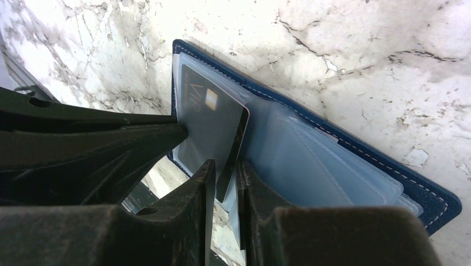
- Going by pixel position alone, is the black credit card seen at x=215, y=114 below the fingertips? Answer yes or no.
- no
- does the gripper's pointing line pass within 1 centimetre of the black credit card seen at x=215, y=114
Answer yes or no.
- no
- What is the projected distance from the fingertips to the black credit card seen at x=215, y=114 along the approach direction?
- ~2.3 centimetres
